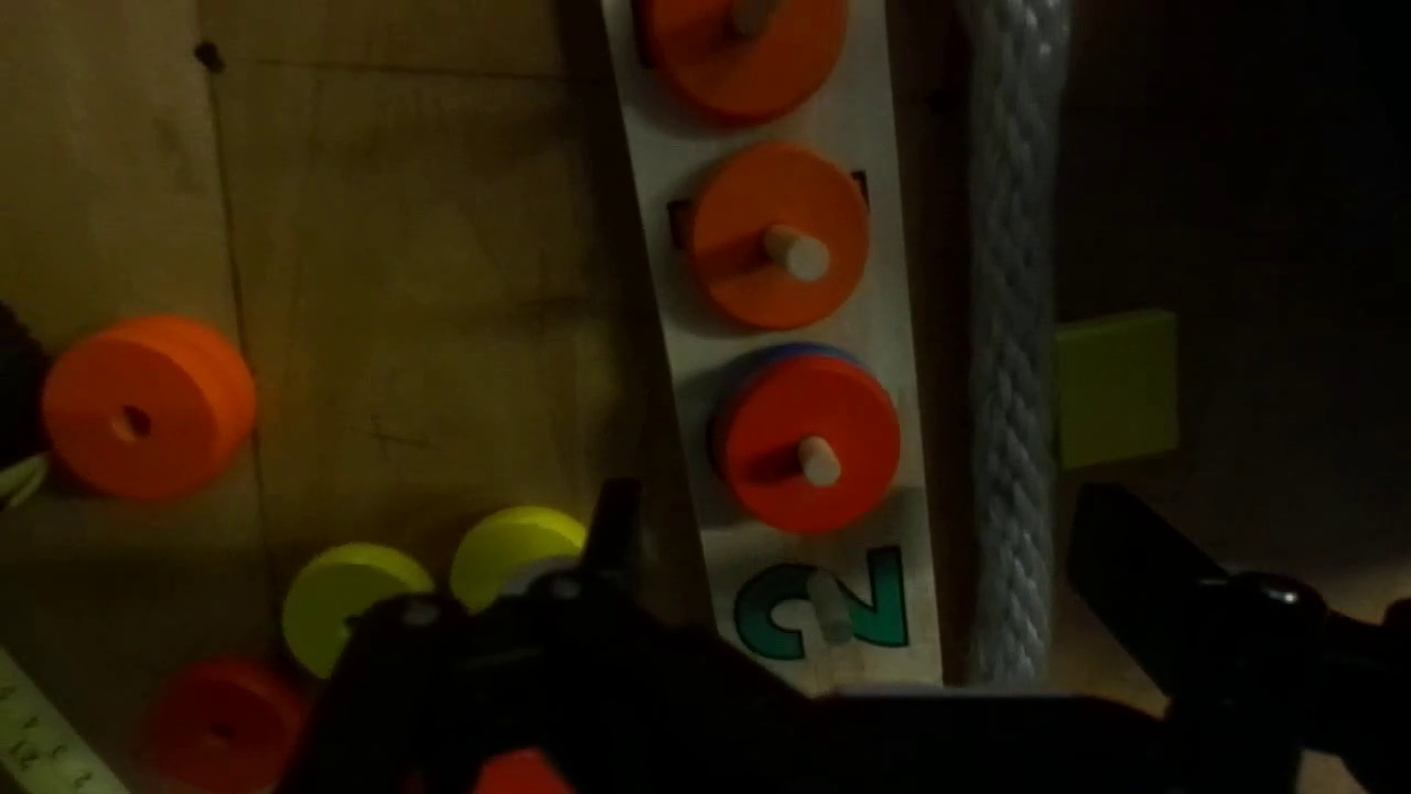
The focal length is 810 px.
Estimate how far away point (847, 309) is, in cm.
17.0
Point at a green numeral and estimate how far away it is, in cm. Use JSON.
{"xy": [754, 618], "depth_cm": 19.6}
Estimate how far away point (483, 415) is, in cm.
18.7
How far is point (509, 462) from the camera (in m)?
0.191
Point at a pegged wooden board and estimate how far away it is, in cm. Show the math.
Location: (703, 344)
Edge pixels: (665, 352), (913, 330)
Span in the image = √((913 − 665)² + (352 − 330)²) = 249 px
True span ≈ 5.3 cm
Depth = focal length × true span ÷ span in the image = 810 × 5.3 ÷ 249 = 17.2 cm
